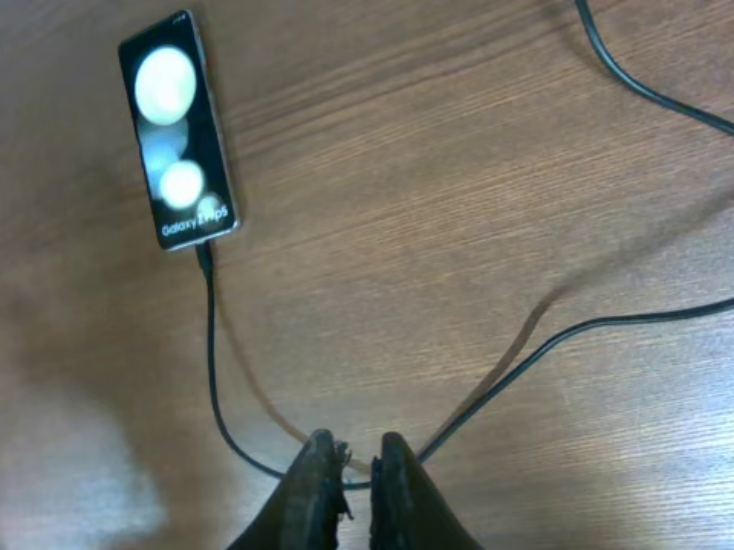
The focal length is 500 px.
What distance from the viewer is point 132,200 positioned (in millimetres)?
385

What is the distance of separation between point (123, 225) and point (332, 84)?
0.658ft

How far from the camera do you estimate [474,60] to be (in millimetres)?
296

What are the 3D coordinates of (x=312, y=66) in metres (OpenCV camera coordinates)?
(-0.036, -0.139, 0.330)

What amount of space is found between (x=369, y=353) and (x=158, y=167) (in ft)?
0.689

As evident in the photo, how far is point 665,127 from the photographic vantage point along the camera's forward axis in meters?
0.265

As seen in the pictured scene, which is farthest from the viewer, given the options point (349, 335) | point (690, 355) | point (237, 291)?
point (237, 291)

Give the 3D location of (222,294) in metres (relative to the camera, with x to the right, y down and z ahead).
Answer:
(-0.105, 0.014, 0.360)

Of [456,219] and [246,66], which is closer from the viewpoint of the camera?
[456,219]

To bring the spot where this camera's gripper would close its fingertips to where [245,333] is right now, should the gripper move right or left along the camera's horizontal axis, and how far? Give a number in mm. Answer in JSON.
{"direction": "left", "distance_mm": 86}

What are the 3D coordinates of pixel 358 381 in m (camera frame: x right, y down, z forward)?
(-0.006, 0.070, 0.328)

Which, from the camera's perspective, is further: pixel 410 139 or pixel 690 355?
pixel 410 139

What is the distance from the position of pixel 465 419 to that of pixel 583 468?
0.232ft

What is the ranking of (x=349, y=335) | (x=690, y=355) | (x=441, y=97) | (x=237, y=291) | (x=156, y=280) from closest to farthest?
(x=690, y=355) → (x=441, y=97) → (x=349, y=335) → (x=237, y=291) → (x=156, y=280)

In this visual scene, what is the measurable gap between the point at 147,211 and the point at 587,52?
0.319m

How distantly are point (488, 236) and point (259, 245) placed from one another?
15.7 centimetres

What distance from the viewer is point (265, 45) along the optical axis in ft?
1.121

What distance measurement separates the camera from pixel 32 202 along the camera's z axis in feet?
1.382

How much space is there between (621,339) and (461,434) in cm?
10.9

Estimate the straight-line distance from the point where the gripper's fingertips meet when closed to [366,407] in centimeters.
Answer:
23.8

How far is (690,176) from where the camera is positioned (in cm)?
26.2

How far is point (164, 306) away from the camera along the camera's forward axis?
1.238 ft

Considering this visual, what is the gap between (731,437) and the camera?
0.261m

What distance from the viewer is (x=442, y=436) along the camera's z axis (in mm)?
310

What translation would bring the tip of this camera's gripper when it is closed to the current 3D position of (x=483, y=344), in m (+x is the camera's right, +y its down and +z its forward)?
(0.072, 0.007, 0.206)

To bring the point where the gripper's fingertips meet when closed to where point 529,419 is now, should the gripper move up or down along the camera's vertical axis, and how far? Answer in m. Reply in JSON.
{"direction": "down", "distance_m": 0.051}
